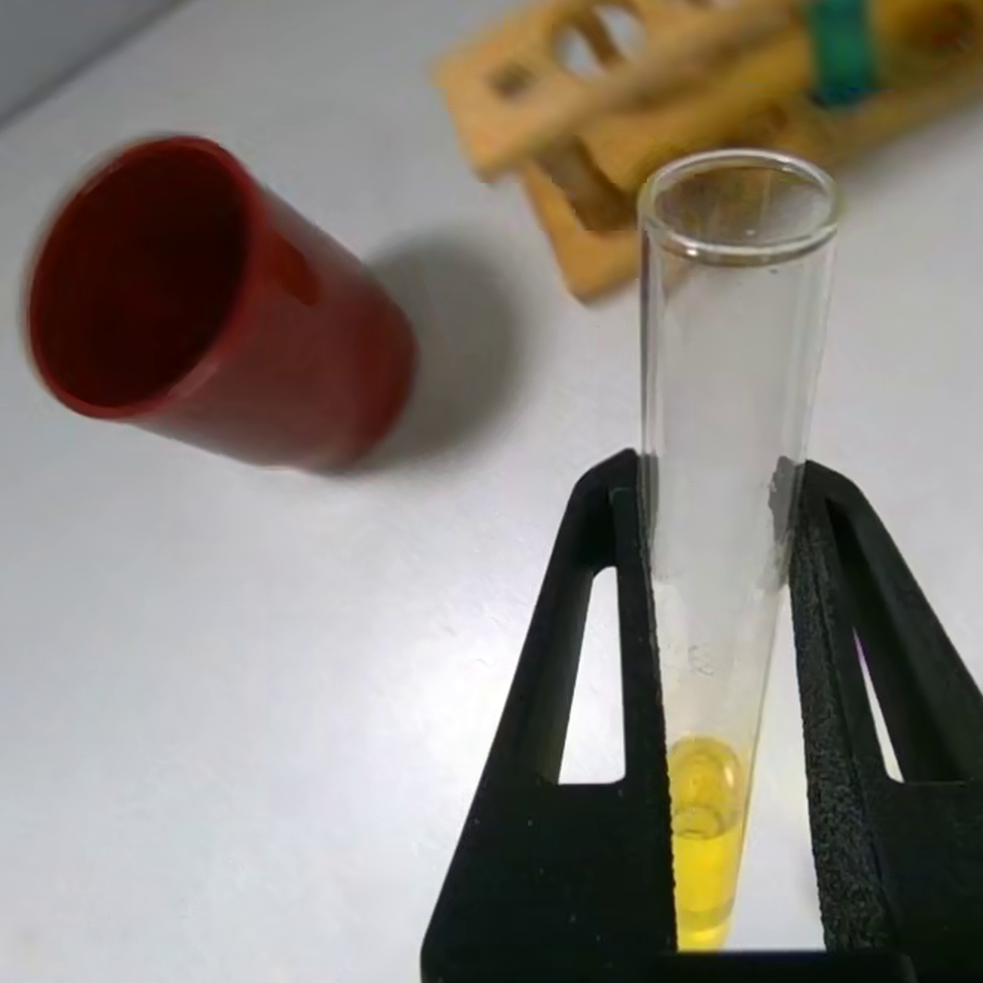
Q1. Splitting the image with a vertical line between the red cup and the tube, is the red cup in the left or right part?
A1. Left.

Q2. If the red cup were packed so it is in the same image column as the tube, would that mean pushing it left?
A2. No.

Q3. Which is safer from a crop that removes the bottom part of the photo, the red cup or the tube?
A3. The red cup.

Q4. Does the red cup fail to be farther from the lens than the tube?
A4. No.

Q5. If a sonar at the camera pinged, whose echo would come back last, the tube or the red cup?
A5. The red cup.

